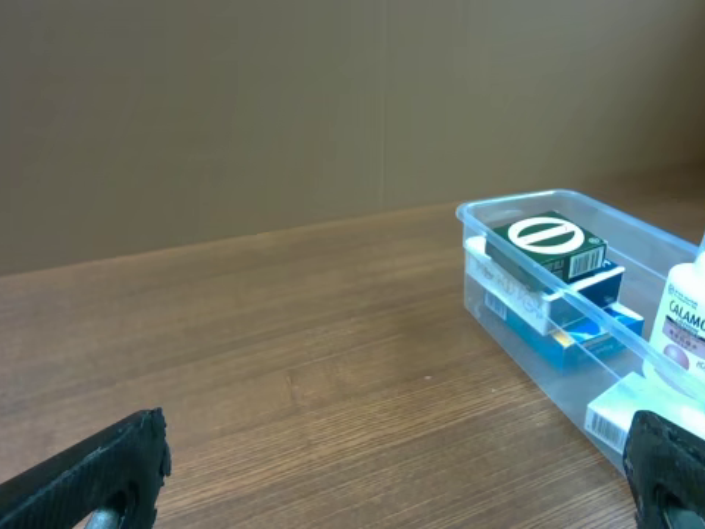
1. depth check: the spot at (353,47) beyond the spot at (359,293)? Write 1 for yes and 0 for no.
1
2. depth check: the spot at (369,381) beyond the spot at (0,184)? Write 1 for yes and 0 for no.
0
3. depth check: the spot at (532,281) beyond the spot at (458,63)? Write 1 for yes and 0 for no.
0
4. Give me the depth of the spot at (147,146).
The camera is 55.1 cm from the spot at (147,146).
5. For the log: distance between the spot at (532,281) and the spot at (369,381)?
They're about 14.5 cm apart.
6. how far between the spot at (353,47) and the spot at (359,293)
Roughly 29.6 cm.
